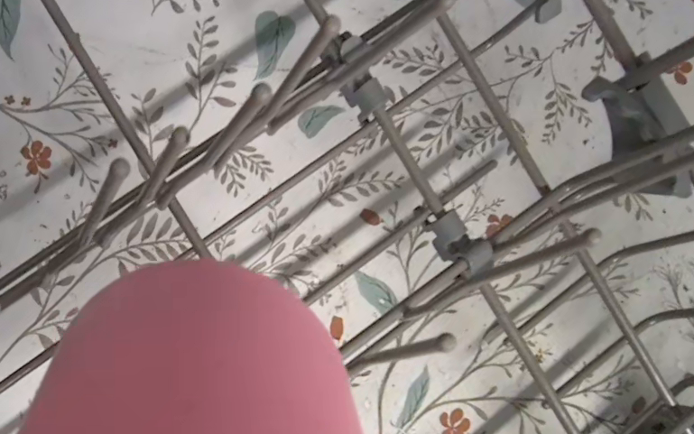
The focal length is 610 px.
depth of the point at [100, 104]
[millimetres] Digits only. 255
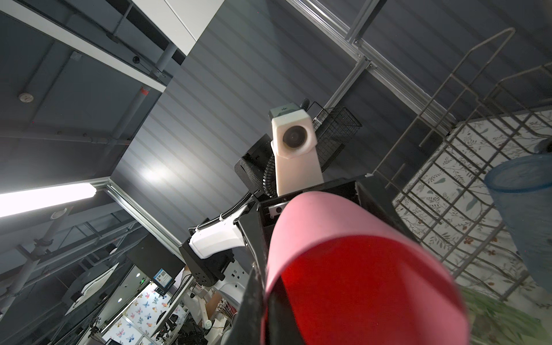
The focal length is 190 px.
depth of the point at [465, 274]
[millimetres] Digits only. 355
